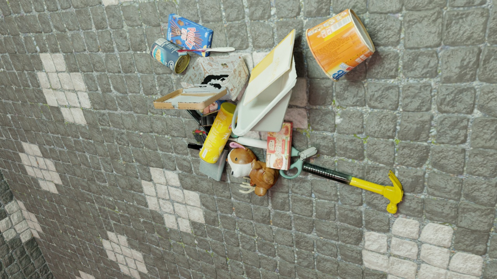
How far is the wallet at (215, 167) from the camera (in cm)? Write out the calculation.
Edge pixels: (226, 148), (216, 180)
True size across the view ≈ 12.5 cm
Apparent size = √((226 - 216)² + (180 - 148)²) = 34 px
Focal length ≈ 360 px
Distance = focal length · true size / apparent size = 360 · 12.5 / 34 = 132.4 cm
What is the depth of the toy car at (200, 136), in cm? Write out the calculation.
Edge pixels: (192, 134), (207, 134)
True size across the view ≈ 5.3 cm
Apparent size = 207 - 192 = 15 px
Distance = focal length · true size / apparent size = 360 · 5.3 / 15 = 127.2 cm
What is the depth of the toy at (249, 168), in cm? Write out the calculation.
Edge pixels: (229, 145), (277, 180)
True size across the view ≈ 20.1 cm
Apparent size = √((277 - 229)² + (180 - 145)²) = 59 px
Distance = focal length · true size / apparent size = 360 · 20.1 / 59 = 122.6 cm
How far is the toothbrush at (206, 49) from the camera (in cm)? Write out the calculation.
Edge pixels: (177, 50), (235, 49)
True size across the view ≈ 18.0 cm
Apparent size = √((235 - 177)² + (50 - 49)²) = 58 px
Distance = focal length · true size / apparent size = 360 · 18.0 / 58 = 111.7 cm
